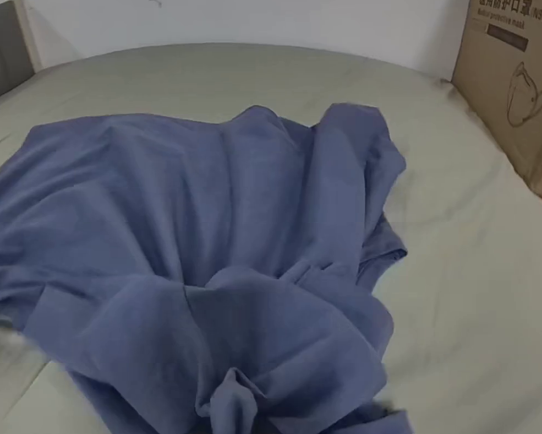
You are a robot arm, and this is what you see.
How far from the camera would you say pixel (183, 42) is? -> 0.953 m.
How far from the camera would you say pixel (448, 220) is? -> 0.301 m.
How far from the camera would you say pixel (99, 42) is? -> 0.960 m.
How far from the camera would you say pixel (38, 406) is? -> 0.137 m.
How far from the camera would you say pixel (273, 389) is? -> 0.121 m.
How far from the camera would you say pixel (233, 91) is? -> 0.522 m.
